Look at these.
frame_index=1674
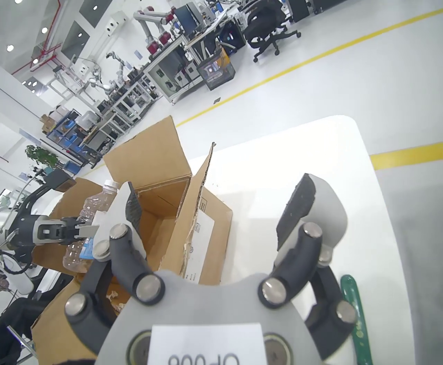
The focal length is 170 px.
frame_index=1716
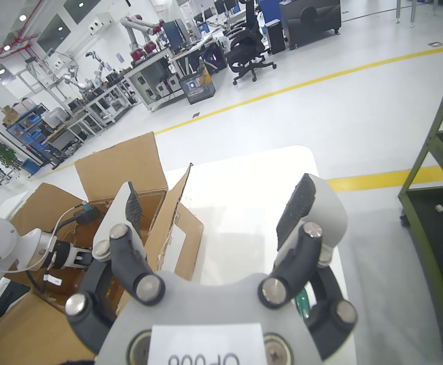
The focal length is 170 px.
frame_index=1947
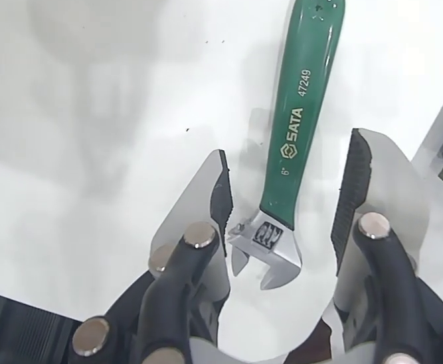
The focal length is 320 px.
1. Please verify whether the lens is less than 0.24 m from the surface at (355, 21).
Yes.
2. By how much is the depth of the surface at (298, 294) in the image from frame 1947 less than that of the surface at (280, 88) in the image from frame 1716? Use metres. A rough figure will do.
1.8
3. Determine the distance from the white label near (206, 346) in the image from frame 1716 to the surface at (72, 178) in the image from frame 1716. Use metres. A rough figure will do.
4.0
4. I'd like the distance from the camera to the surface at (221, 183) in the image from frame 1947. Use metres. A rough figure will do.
0.1
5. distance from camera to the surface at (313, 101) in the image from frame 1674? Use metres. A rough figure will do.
1.3
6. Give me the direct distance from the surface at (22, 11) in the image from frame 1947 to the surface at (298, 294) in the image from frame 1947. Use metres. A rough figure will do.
0.2
